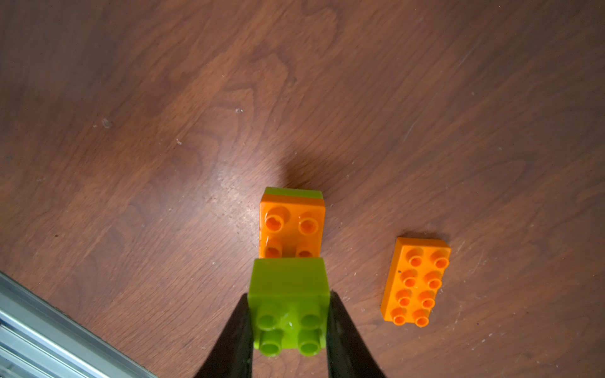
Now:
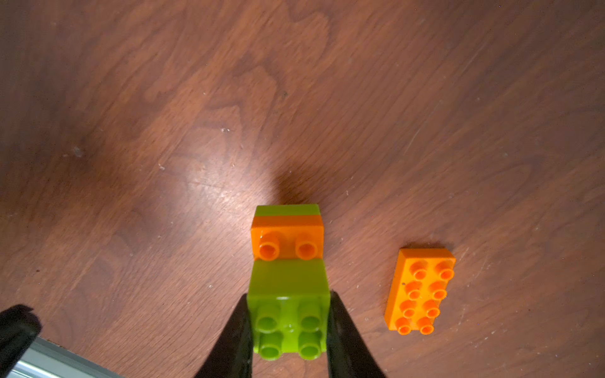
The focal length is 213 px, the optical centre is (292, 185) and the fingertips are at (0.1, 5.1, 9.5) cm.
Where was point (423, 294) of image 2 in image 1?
[419, 284]
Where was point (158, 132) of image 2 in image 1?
[179, 109]
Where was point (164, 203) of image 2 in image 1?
[177, 176]
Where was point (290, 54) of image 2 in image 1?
[301, 44]
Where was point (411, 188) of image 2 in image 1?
[408, 176]
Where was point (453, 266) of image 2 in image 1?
[448, 257]
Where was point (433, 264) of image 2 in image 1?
[428, 253]
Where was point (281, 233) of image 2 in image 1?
[286, 208]
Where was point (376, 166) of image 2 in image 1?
[375, 155]
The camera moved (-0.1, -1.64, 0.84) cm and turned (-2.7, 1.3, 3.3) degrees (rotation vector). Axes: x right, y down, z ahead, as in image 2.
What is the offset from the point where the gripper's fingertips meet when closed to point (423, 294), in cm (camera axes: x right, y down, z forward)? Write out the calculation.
In image 1: (419, 284)
Lens distortion: small
With the camera's turn undone = (419, 284) rotated by (2.7, -1.3, -3.3) degrees = (415, 264)
Parallax in y = 264 - 294 = -30 px
Pixels from centre = 264 - 185 = 79 px
Depth = (focal length * move down - pixels from centre * move ahead) / parallax = (213 * (-1.64) - 79 * 0.84) / (-30) = (-349.32 - 66.36) / (-30) = -415.68 / (-30) = 13.9 cm
Right of the camera ≈ 8.6 cm
Down from the camera ≈ 6.6 cm
From the fingertips = (right, down, depth) - fingertips = (8.6, 6.6, 13.9) - (0.1, 5.1, 9.5) = (8.5, 1.5, 4.4) cm
Is that point where the fingertips would close? no
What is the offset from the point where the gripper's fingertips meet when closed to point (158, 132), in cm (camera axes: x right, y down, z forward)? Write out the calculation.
In image 1: (179, 109)
Lens distortion: small
With the camera's turn undone = (179, 109) rotated by (2.7, -1.3, -3.3) degrees = (166, 103)
Parallax in y = 103 - 132 = -29 px
Pixels from centre = 103 - 185 = -82 px
Depth = (focal length * move down - pixels from centre * move ahead) / parallax = (213 * (-1.64) - (-82) * 0.84) / (-29) = (-349.32 - (-68.88)) / (-29) = -280.44 / (-29) = 9.7 cm
Right of the camera ≈ -6.1 cm
Down from the camera ≈ -2.2 cm
From the fingertips = (right, down, depth) - fingertips = (-6.1, -2.2, 9.7) - (0.1, 5.1, 9.5) = (-6.2, -7.3, 0.2) cm
Is that point where the fingertips would close? no
